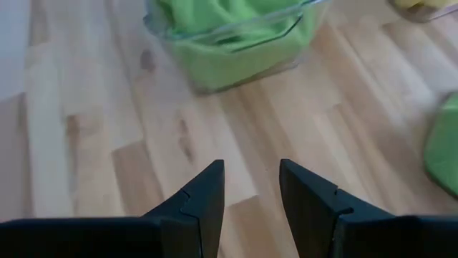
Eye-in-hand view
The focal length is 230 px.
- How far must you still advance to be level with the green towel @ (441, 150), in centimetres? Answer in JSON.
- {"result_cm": 9.9}
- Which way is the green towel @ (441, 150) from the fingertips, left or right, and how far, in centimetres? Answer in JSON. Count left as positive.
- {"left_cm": -18.4}
